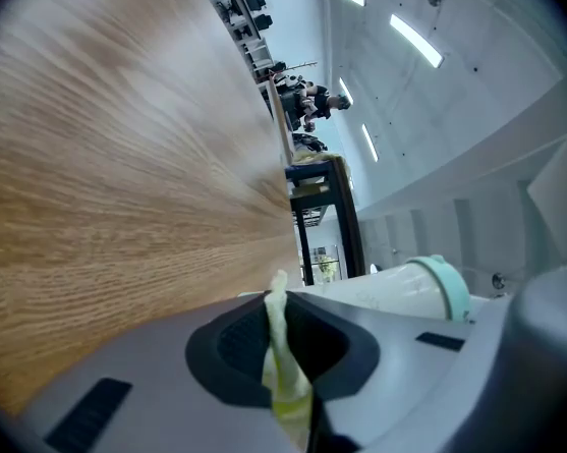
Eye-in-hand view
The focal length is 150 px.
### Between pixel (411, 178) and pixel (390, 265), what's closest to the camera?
Pixel (411, 178), I think.

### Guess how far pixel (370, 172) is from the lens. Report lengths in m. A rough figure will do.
4.7 metres.

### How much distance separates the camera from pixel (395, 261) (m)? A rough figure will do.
Looks like 4.4 metres.

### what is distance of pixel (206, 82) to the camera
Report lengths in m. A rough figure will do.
0.1 metres, roughly.

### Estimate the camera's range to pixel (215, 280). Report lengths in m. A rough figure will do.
Its depth is about 0.1 metres.

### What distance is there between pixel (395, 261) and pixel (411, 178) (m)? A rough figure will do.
My estimate is 2.6 metres.

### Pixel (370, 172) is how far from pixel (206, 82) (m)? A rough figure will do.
Best guess: 5.7 metres.

